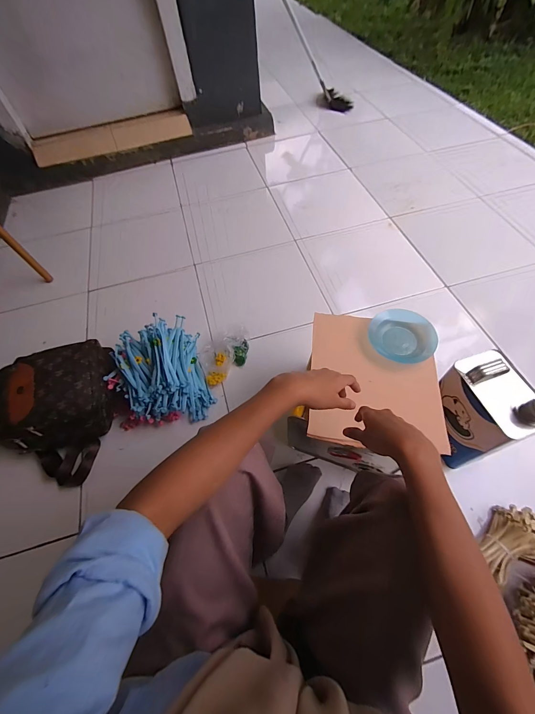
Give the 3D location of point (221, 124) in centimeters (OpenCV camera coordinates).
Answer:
(-21.9, -111.6, 145.2)

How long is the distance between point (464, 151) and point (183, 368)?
1.58 m

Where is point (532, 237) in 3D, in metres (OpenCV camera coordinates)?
(0.921, -0.414, 1.052)

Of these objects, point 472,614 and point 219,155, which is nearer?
point 472,614

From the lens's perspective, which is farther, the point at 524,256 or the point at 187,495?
the point at 524,256

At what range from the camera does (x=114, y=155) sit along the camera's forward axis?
1.40 m

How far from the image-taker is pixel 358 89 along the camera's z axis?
163.8 centimetres

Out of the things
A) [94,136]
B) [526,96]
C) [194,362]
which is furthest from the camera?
[526,96]

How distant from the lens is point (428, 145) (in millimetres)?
1528

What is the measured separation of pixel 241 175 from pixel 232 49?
47.0 centimetres

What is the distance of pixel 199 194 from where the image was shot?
133.3cm

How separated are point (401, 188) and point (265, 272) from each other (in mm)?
702

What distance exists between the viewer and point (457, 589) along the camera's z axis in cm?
27.0

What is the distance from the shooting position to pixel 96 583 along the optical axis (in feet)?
0.72

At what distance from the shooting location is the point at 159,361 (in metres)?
0.76

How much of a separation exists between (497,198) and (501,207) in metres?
0.04

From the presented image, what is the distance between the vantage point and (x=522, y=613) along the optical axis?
0.51 meters

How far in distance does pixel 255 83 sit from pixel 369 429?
5.475ft

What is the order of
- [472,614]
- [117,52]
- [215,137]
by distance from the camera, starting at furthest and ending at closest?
[215,137], [117,52], [472,614]

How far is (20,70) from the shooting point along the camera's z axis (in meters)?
1.16

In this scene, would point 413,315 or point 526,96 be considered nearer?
point 413,315

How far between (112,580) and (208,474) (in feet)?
0.37

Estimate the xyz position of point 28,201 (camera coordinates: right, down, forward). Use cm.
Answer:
(-106.7, -69.5, 135.6)
